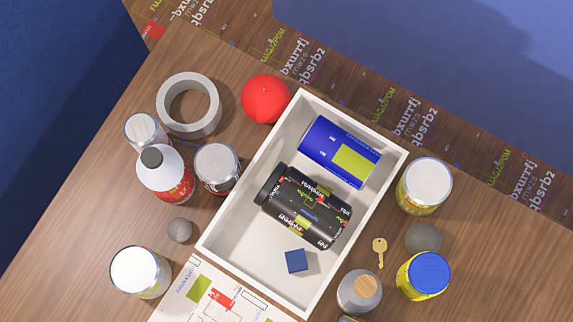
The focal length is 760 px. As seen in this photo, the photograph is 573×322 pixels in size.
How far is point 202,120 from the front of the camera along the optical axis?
122.4 cm

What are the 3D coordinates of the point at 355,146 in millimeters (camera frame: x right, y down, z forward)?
(103, -22, 1139)

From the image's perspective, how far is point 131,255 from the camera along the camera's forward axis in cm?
111.5

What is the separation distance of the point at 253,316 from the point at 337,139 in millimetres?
311

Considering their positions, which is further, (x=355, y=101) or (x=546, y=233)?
(x=355, y=101)

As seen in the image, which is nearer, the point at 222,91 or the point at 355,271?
the point at 355,271

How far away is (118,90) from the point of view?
1.69 meters

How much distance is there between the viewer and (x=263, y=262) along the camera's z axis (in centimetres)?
121.3

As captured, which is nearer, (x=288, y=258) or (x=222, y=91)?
(x=288, y=258)

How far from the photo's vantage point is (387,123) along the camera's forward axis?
6.227 feet

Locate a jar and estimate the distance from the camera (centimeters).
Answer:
[304,206], 111.4 centimeters

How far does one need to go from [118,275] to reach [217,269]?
171 millimetres

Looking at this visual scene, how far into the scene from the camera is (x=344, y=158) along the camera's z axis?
44.63 inches

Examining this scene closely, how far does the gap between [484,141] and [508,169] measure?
91 millimetres

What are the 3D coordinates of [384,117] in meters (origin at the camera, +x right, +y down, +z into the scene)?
(0.245, -0.108, 1.902)

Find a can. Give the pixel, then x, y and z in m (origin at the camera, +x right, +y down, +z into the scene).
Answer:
(339, 152), at (0.079, -0.013, 1.134)

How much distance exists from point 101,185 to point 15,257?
0.580 feet

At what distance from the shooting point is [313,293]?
1200 millimetres

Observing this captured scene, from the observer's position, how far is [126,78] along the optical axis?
66.53 inches
